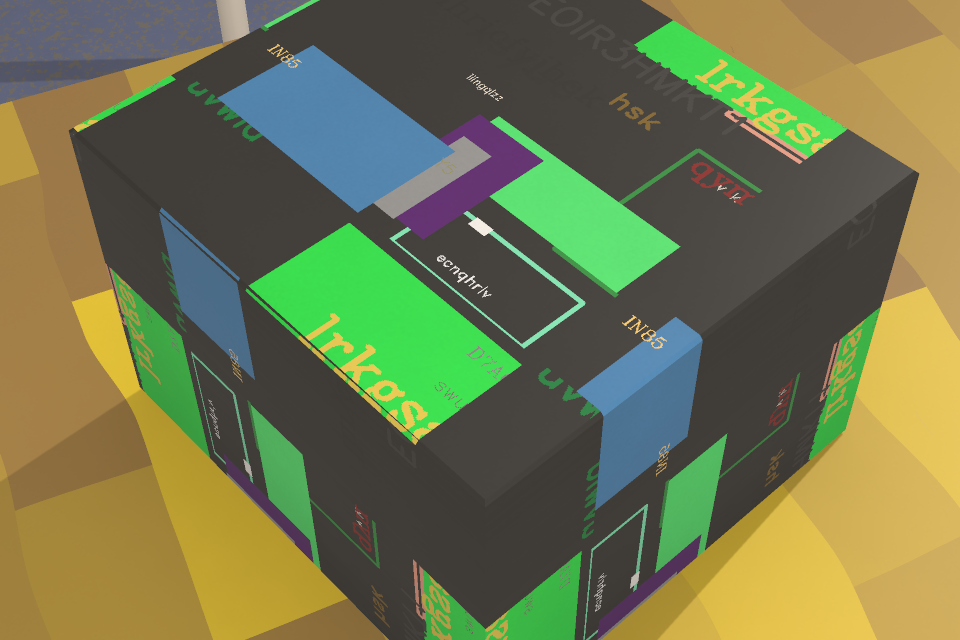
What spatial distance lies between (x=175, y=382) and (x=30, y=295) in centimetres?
6.9

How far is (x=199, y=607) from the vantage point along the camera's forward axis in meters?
0.34

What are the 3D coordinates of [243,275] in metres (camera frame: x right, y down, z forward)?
(-0.044, -0.008, 0.284)

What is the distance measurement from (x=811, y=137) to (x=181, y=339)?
13.8 cm

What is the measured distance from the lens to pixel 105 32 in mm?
1634

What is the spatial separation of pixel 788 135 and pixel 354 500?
11.3 cm

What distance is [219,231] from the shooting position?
291 mm

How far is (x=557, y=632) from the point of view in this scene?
1.009 ft

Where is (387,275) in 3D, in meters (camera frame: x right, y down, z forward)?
(-0.017, -0.008, 0.284)

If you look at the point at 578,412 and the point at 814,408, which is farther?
the point at 814,408

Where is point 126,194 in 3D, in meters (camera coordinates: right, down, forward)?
(-0.070, -0.025, 0.305)

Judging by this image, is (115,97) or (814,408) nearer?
(814,408)

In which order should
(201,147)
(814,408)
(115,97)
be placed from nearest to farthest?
(201,147) → (814,408) → (115,97)

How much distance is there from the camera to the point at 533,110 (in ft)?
1.03

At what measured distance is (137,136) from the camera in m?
0.31

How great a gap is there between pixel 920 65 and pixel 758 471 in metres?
0.17

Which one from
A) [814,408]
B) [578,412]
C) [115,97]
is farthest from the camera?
[115,97]

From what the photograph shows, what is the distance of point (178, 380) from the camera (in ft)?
1.14

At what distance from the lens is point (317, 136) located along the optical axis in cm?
30.9

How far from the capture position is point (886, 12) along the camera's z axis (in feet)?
1.54

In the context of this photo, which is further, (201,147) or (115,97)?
(115,97)

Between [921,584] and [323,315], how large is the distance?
0.15 meters

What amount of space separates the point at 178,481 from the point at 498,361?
11.8 centimetres
